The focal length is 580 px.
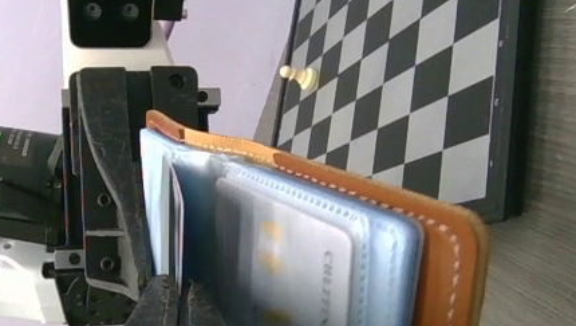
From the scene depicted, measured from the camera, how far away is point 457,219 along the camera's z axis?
0.302 feet

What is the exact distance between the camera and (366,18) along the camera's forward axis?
19.99 inches

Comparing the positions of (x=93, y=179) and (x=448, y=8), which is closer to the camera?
(x=93, y=179)

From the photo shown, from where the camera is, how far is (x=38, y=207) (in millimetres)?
333

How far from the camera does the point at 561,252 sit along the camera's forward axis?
11.77 inches

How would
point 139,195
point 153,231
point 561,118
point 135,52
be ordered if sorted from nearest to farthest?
point 153,231
point 139,195
point 135,52
point 561,118

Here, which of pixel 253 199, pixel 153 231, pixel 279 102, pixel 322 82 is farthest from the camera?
pixel 279 102

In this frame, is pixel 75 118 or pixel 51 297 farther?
pixel 51 297

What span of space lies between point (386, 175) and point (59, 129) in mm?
482

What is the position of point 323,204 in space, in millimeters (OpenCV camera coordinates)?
(6, 8, 108)

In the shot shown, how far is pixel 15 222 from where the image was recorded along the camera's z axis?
1.127 ft

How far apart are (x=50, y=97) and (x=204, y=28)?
219 millimetres

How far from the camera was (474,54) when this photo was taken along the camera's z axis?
37.0 cm

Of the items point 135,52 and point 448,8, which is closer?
point 135,52

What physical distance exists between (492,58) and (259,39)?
0.479 metres

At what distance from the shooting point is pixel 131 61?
29.1 centimetres

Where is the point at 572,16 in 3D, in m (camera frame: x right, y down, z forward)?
(0.147, -0.075, 0.342)

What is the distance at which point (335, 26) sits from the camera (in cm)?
56.3

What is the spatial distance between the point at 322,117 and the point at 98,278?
0.317 m

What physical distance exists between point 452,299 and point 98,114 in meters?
0.198

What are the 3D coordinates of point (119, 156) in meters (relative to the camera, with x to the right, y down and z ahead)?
(-0.072, -0.003, 0.241)

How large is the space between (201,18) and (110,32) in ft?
1.629

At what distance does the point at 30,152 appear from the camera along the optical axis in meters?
0.330
